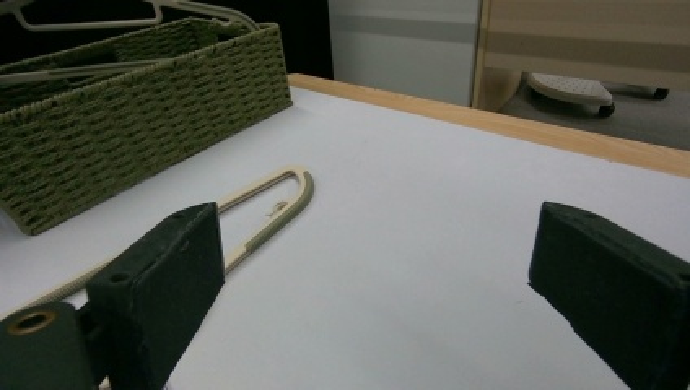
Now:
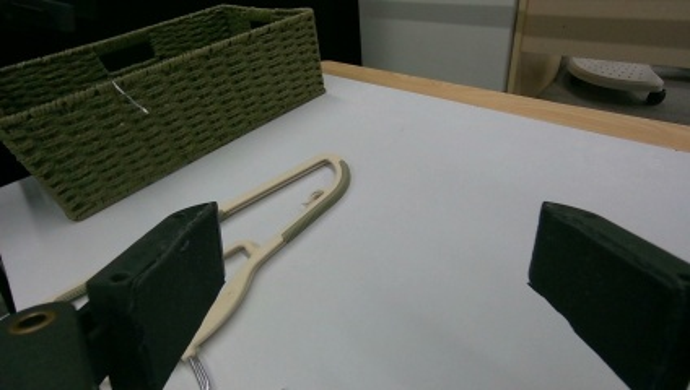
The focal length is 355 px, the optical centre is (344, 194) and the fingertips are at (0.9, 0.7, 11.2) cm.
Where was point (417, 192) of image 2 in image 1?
[379, 202]
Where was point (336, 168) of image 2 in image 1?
[300, 179]
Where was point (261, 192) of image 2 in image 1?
[225, 204]
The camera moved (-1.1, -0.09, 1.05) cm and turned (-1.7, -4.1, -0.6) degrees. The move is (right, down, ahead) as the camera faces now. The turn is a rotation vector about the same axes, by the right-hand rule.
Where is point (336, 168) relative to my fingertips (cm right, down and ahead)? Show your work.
Same point in image 1: (300, 179)
Lens distortion: small
Without the rotation = (300, 179) rotated by (1.7, 4.1, 0.6) degrees = (326, 168)
Parallax in x = 326 - 336 = -10 px
Pixels from centre = 326 - 344 = -18 px
Depth = (focal length * move right - pixels from centre * move ahead) / parallax = (355 * (-1.1) - (-18) * 1.05) / (-10) = (-390.5 - (-18.9)) / (-10) = -371.6 / (-10) = 37.2 cm
Right of the camera = (x - centre x) * depth / focal length = (336 - 344) * 37.2 / 355 = -0.8 cm
Down from the camera = (y - centre y) * depth / focal length = (168 - 194) * 37.2 / 355 = -2.7 cm
Offset = (right, down, depth) - fingertips = (-0.8, -2.7, 37.2) - (0.9, 0.7, 11.2) = (-1.7, -3.4, 26.0) cm
Would closing now pinch that exact spot? no
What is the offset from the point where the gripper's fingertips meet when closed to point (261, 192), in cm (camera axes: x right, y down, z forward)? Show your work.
Same point in image 1: (225, 204)
Lens distortion: small
Without the rotation = (225, 204) rotated by (1.7, 4.1, 0.6) degrees = (253, 192)
Parallax in x = 253 - 261 = -8 px, too small to triangulate
Depth by eye ≈ 36.1 cm
Right of the camera = (x - centre x) * depth / focal length = (261 - 344) * 36.1 / 355 = -8.4 cm
Down from the camera = (y - centre y) * depth / focal length = (192 - 194) * 36.1 / 355 = -0.2 cm
Offset = (right, down, depth) - fingertips = (-8.4, -0.2, 36.1) - (0.9, 0.7, 11.2) = (-9.3, -0.9, 24.9) cm
Would closing now pinch that exact spot? no
